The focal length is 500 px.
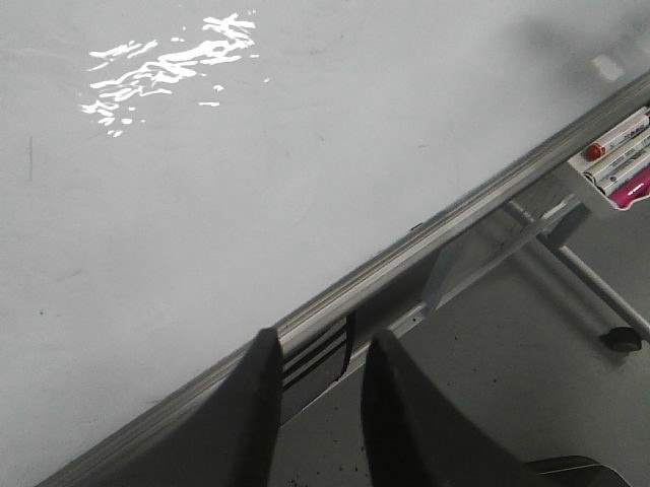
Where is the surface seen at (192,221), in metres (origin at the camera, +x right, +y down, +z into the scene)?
(-0.060, -0.001, 0.224)

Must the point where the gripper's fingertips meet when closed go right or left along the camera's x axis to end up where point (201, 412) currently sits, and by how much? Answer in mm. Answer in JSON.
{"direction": "left", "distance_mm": 19}

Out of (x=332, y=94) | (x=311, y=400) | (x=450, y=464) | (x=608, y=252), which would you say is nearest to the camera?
(x=450, y=464)

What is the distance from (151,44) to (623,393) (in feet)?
3.863

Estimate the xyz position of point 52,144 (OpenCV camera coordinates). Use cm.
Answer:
(-10.3, -3.0, 19.1)

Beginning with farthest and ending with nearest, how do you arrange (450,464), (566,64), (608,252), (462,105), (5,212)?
(608,252), (566,64), (462,105), (5,212), (450,464)

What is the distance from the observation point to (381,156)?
10.35 inches

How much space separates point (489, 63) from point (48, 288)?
0.806ft

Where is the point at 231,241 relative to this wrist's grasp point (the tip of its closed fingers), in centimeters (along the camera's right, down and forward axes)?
(-4.4, -2.4, 11.9)

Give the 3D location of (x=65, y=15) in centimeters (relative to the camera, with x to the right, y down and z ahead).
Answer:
(-9.4, -7.5, 18.2)

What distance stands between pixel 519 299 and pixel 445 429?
1167 mm

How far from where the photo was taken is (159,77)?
202 millimetres

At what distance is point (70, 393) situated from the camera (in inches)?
8.68

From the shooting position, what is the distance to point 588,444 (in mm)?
1003

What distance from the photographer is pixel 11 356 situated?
0.205 metres

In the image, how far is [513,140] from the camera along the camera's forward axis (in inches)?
12.10

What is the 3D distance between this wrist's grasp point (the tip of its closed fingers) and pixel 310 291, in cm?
14.9

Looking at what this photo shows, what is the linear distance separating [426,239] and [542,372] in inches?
36.76

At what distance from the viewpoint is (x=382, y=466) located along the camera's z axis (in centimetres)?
10.8

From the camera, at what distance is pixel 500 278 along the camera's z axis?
1.177 metres

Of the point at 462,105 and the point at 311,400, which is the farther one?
the point at 311,400

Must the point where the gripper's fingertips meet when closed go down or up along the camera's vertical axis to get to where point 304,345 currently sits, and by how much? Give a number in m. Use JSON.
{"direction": "down", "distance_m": 0.033}

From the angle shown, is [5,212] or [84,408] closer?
[5,212]

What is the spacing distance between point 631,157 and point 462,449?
1.726 feet

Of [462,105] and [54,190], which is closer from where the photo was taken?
[54,190]

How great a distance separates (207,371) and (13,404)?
0.081 m

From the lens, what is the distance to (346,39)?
0.236 metres
